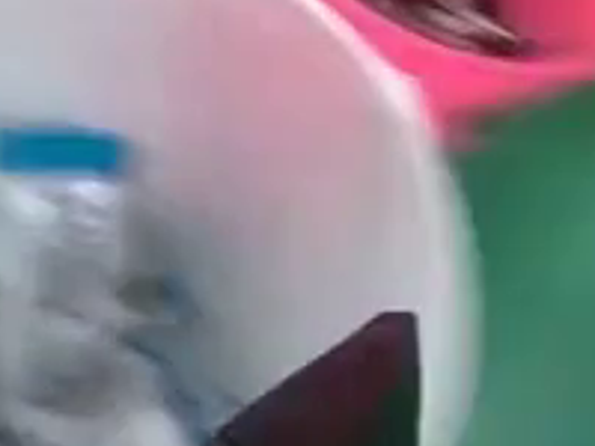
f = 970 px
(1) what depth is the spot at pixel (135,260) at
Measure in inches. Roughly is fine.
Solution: 10 in.
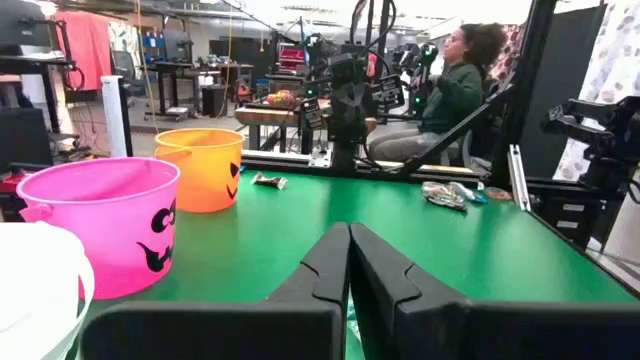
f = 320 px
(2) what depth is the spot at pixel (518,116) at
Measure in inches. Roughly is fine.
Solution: 27 in.
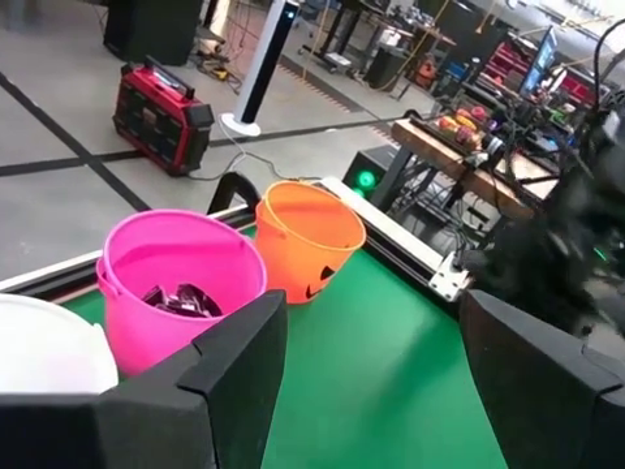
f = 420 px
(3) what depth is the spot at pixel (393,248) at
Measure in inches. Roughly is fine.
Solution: 31 in.
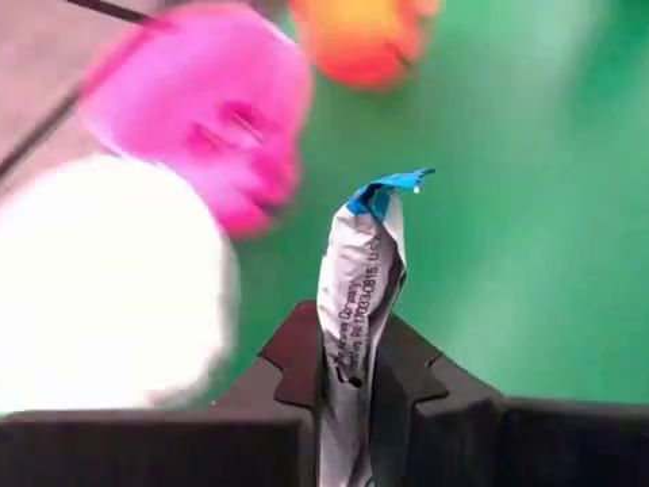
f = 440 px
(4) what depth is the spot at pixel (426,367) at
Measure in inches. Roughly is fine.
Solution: 3 in.
